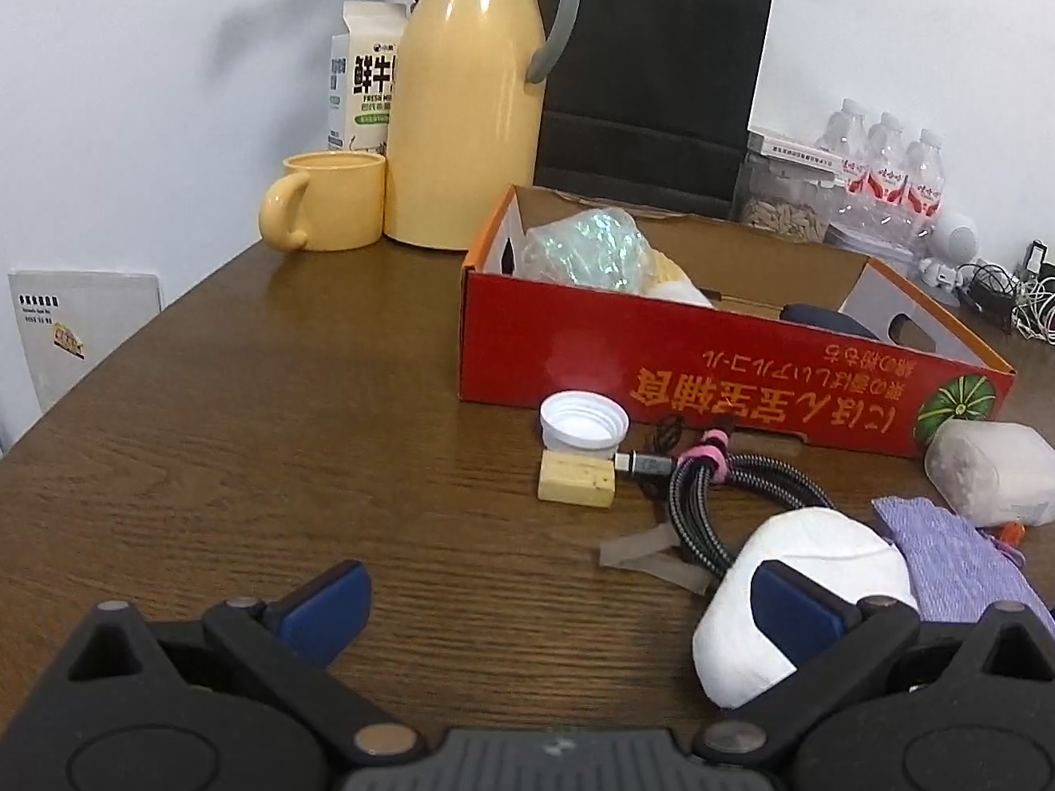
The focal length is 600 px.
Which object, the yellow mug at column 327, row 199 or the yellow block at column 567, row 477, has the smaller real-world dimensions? The yellow block.
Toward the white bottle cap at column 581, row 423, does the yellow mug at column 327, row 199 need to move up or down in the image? Down.
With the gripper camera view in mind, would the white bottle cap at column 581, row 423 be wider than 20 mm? Yes.
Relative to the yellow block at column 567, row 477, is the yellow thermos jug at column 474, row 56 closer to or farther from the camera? Farther.
